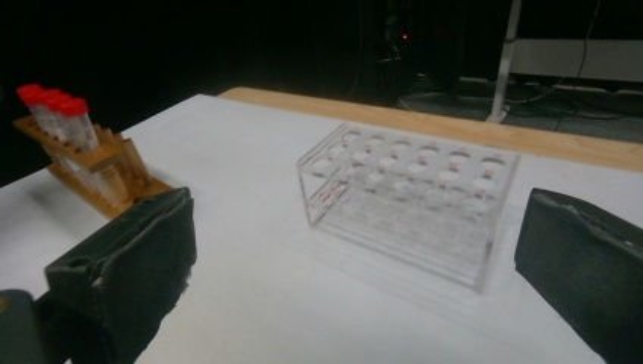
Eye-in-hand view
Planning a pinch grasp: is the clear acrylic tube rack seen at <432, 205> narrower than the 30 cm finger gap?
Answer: Yes
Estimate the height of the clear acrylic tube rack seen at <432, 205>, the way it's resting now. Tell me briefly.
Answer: It's 7.3 cm tall.
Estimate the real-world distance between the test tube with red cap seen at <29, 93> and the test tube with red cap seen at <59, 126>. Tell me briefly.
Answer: Close to 4.6 cm.
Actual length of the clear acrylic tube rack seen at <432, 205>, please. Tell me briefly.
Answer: It measures roughly 15.1 cm.
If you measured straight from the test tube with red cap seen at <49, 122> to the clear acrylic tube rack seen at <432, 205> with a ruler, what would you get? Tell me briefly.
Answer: Estimated: 39.5 cm.
